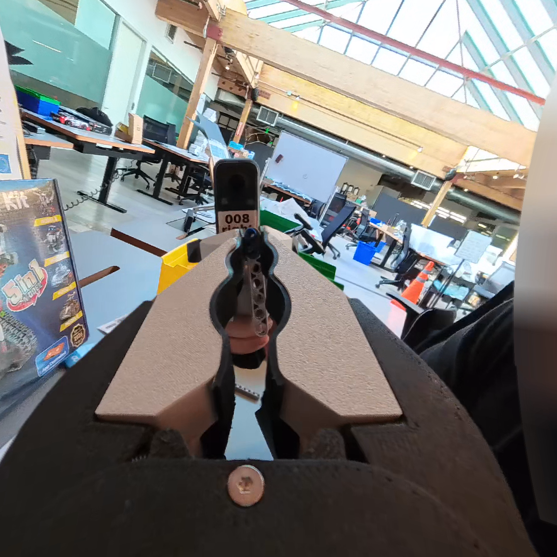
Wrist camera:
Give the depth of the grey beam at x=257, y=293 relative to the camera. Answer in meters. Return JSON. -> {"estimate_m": 0.158}
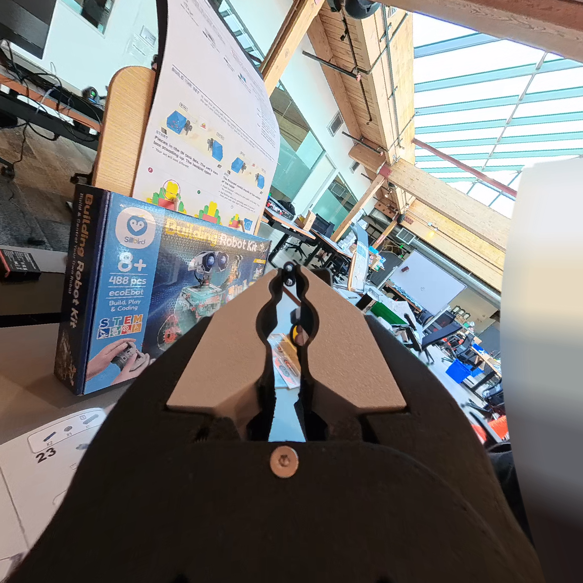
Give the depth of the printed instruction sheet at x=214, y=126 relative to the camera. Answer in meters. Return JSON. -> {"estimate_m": 0.389}
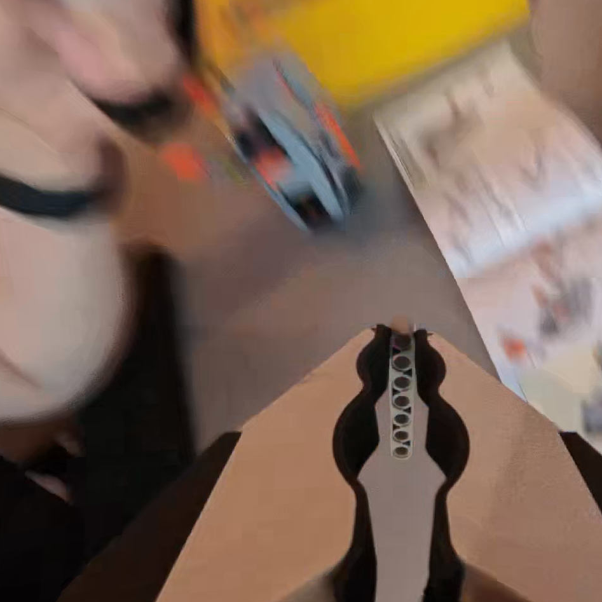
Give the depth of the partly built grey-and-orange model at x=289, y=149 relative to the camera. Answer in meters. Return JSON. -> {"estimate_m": 0.380}
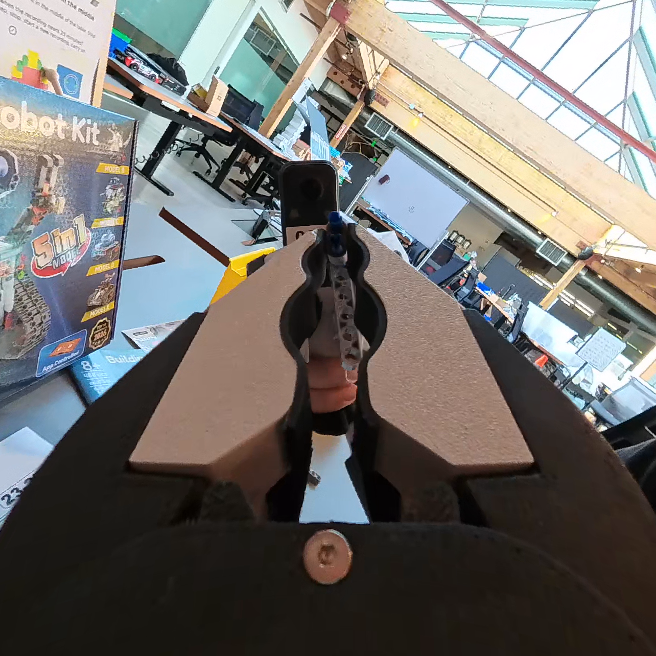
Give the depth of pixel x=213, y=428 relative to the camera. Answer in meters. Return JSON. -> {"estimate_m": 0.074}
